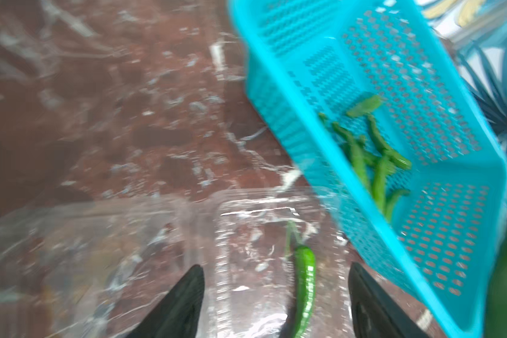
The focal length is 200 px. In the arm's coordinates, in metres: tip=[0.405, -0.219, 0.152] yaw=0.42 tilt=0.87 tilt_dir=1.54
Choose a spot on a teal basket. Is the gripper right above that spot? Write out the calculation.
Teal basket: at (339, 37)
Where the gripper would land: (217, 244)
Offset right in the picture ~ 0.168 m
Offset up in the picture ~ 0.292 m
Picture right, in the arm's axes = (cos(yaw), sin(yaw)) = (cos(0.42), sin(0.42)) = (0.913, 0.408)
Picture up, in the arm's axes = (-sin(yaw), cos(yaw)) = (-0.408, 0.913)
Move = offset right * picture right + offset up * picture up = 0.168 * (0.913, 0.408) + 0.292 * (-0.408, 0.913) = (0.034, 0.335) m
Goal = tip + move = (0.405, -0.219) + (0.034, 0.335) = (0.439, 0.116) m
Length of the move = sqrt(0.034**2 + 0.335**2) = 0.337 m
Lined up (within 0.02 m)? 0.337 >= 0.02, so no
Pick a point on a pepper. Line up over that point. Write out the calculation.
Pepper: at (401, 161)
Where the gripper would land: (217, 244)
Offset right in the picture ~ 0.267 m
Offset up in the picture ~ 0.104 m
Picture right, in the arm's axes = (cos(yaw), sin(yaw)) = (cos(0.42), sin(0.42)) = (0.913, 0.408)
Picture up, in the arm's axes = (-sin(yaw), cos(yaw)) = (-0.408, 0.913)
Move = offset right * picture right + offset up * picture up = 0.267 * (0.913, 0.408) + 0.104 * (-0.408, 0.913) = (0.201, 0.204) m
Goal = tip + move = (0.405, -0.219) + (0.201, 0.204) = (0.606, -0.015) m
Length of the move = sqrt(0.201**2 + 0.204**2) = 0.286 m
Lined up already (within 0.02 m)? 0.286 >= 0.02, so no
